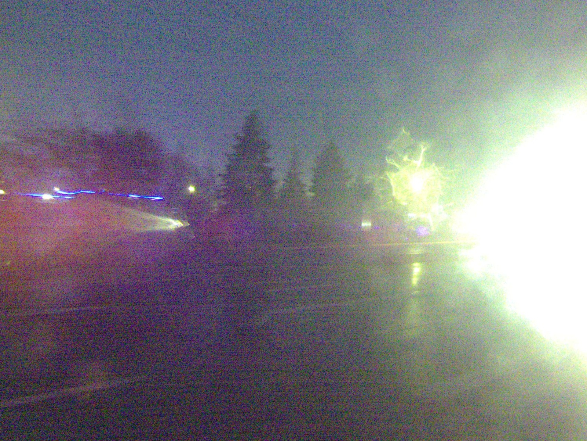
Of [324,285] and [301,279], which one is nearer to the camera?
[324,285]

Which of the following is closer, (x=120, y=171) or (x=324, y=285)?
(x=324, y=285)

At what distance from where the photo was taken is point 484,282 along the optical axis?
8.52 m

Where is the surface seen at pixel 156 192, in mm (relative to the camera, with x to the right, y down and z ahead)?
(-8595, -1669, 23434)

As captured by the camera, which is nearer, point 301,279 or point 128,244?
point 301,279

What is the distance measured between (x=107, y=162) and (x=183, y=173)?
454cm

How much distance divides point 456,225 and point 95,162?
35.5 meters

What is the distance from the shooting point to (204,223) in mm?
24200

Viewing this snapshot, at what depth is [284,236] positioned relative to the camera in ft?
88.6

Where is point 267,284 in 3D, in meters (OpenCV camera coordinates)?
(-0.59, 1.42, 8.40)

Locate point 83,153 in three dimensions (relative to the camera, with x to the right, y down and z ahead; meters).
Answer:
(-11.97, -3.68, 21.71)

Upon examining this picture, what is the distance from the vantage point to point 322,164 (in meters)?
40.4

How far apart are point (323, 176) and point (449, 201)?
2295 cm

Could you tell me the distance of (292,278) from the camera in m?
9.40

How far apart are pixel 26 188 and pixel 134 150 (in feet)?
18.0

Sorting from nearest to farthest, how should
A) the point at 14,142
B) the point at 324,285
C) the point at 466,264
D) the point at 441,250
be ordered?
the point at 324,285 < the point at 466,264 < the point at 441,250 < the point at 14,142

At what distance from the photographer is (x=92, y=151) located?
21.1 m

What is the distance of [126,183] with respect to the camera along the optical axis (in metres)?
24.3

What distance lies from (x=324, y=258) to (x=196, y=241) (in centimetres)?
1143

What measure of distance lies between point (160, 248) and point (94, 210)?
21.4ft

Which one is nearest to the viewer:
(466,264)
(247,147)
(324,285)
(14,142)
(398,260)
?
(324,285)

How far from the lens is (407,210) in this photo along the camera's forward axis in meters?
36.2

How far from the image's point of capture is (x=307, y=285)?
844cm
